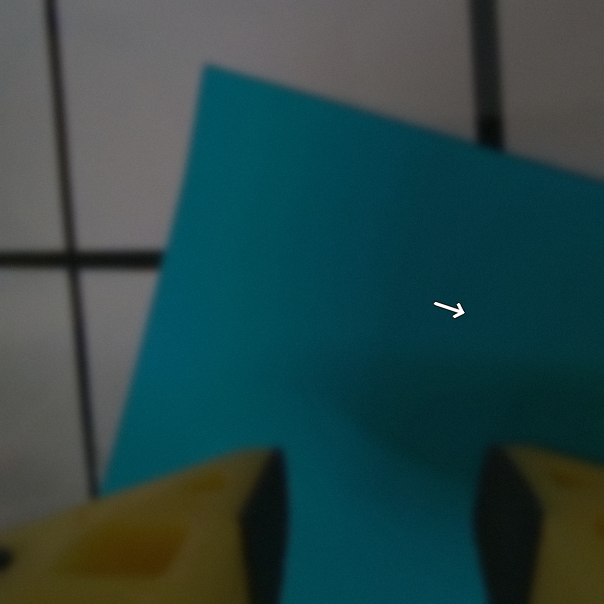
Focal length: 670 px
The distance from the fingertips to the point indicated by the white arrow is 2.6 cm.
